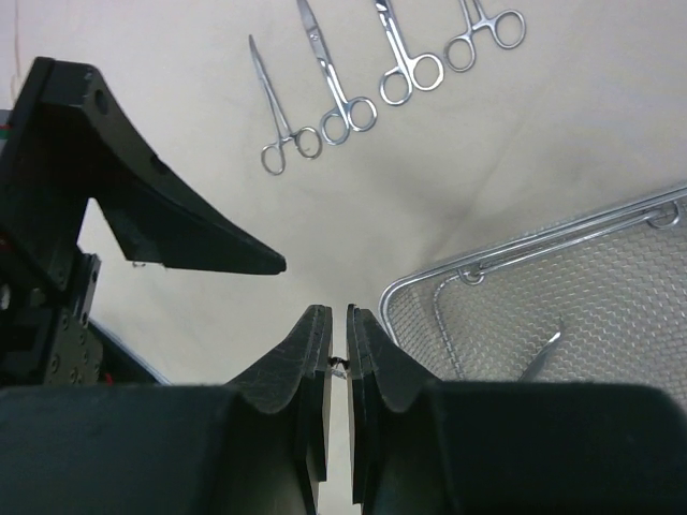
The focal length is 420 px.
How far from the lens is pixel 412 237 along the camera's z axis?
358 mm

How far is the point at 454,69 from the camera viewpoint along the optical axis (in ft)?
1.039

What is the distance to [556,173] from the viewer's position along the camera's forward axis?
30.5cm

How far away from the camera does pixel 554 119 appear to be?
11.74 inches

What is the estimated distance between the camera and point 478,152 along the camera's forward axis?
0.323 m

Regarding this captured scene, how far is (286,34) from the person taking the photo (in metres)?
0.367

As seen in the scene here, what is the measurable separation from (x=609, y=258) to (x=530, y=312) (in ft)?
0.224

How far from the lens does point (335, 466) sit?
439 mm

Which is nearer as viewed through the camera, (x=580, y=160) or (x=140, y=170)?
(x=140, y=170)

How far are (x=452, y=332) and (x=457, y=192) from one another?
0.388 feet

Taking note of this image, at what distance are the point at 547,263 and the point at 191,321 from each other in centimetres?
37.2

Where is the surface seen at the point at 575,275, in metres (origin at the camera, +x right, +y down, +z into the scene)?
(0.175, 0.014, 0.313)

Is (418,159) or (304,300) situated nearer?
(418,159)

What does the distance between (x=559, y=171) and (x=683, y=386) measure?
0.178 m

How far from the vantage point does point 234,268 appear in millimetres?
212

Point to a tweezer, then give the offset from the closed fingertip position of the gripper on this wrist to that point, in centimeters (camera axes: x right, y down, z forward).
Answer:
(542, 354), offset (16.3, 6.0, 18.4)

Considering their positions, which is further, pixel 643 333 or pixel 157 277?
pixel 157 277

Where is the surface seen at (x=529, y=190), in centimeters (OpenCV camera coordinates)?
(14.1, -4.9, 31.4)
